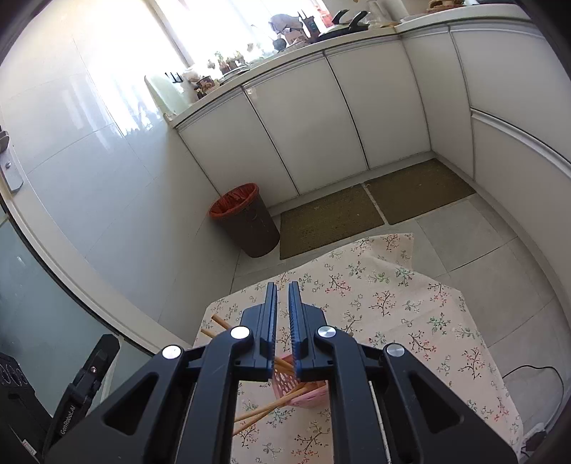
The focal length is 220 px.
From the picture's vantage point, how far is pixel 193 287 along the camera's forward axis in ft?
2.532

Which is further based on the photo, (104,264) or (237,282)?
(237,282)

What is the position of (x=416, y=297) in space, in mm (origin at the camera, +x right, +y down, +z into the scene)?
(246, 121, 348)

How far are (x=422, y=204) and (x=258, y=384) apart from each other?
93.1cm

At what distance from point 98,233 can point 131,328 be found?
11.45 inches

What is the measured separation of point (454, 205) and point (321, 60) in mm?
856

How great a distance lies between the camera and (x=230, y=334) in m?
0.076

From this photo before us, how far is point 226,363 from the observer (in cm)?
6.0

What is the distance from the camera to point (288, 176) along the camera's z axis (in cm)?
112.3

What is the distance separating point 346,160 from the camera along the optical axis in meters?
1.057

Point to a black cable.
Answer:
[546,367]

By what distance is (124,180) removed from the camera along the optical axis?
0.585 m

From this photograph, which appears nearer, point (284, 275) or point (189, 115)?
point (284, 275)

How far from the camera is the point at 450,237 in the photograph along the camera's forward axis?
659mm

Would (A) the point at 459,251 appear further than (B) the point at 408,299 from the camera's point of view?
Yes

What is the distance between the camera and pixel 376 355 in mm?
67

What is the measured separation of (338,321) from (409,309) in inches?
5.42

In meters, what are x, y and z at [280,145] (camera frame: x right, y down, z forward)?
(-0.022, -0.418, 1.015)
